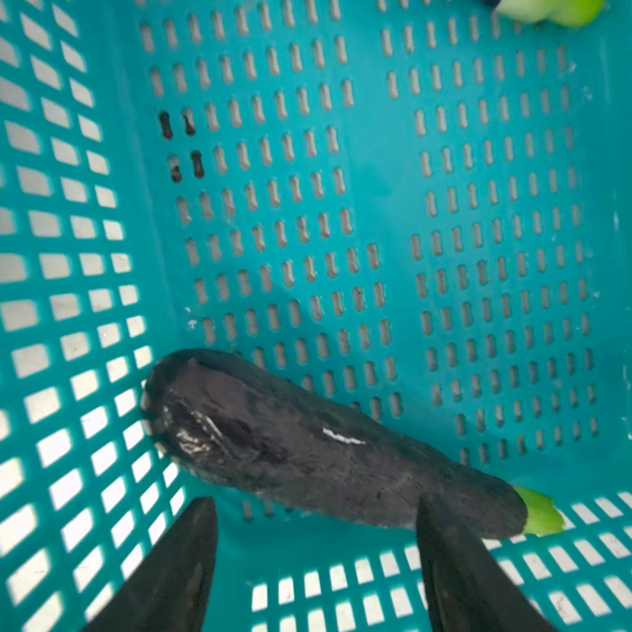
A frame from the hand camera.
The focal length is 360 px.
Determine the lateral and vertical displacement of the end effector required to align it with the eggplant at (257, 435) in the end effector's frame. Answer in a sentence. Depth aside, aligning with the eggplant at (257, 435) needs a move of 0.6in left and 0.1in up.
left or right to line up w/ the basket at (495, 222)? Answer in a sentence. Relative to my fingers, the basket at (495, 222) is on my right.
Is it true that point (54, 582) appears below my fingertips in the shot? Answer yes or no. Yes.
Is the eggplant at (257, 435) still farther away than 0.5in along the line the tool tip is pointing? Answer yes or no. Yes.
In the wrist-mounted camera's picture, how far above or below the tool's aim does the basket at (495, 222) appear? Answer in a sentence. Seen from the wrist camera, the basket at (495, 222) sits off the gripper axis vertically, at 1.9in up.
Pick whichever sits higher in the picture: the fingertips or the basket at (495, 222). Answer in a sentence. In the picture, the basket at (495, 222) appears higher than the fingertips.
